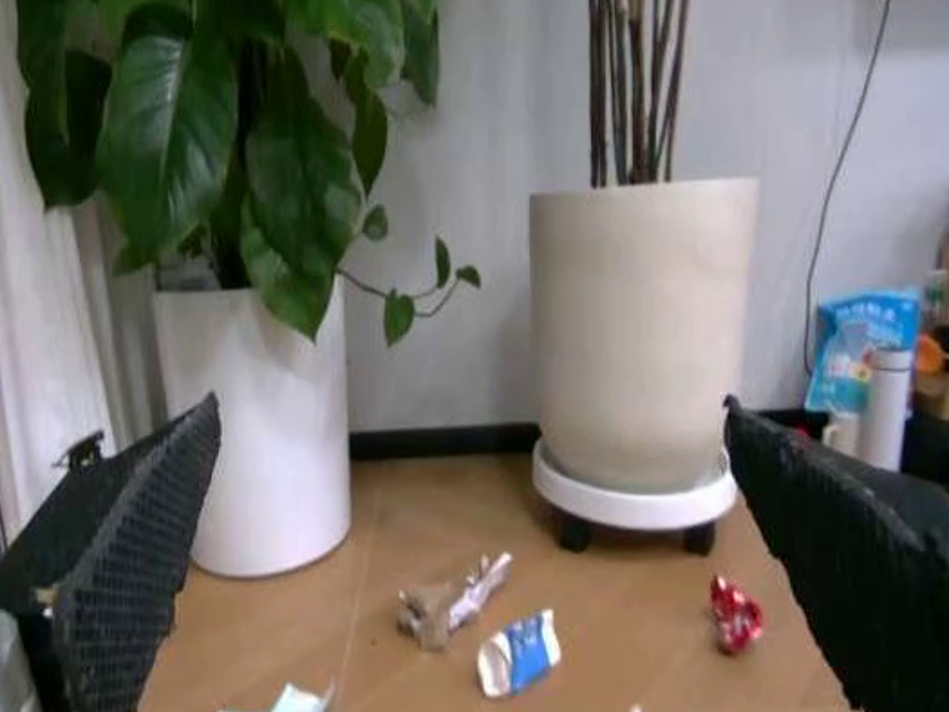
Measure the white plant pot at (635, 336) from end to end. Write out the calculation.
Physical span ≈ 36.2 cm
Edges: (534, 336), (742, 336)
Span in the image = 742 − 534 = 208 px
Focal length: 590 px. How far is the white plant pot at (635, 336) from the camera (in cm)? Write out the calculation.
Depth = focal length × physical span / span in the image = 590 × 36.2 / 208 = 102.7 cm
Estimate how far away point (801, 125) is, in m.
1.378
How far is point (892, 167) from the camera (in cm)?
137.1
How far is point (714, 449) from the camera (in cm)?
104.0
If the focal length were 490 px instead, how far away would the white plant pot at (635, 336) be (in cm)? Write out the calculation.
Depth = focal length × physical span / span in the image = 490 × 36.2 / 208 = 85.3 cm
